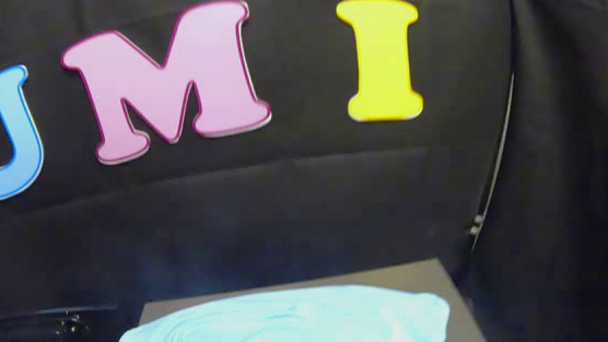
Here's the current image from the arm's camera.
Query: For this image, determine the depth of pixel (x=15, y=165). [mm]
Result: 600 millimetres or so.
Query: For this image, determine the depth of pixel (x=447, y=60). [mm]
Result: I'd say 674 millimetres.
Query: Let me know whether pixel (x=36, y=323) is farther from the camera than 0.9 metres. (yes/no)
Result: No.
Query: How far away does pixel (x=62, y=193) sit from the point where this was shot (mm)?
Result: The depth is 653 millimetres.
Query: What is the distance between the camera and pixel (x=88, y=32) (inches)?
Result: Close to 21.4 inches.
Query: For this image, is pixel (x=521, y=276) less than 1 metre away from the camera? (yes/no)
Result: Yes.
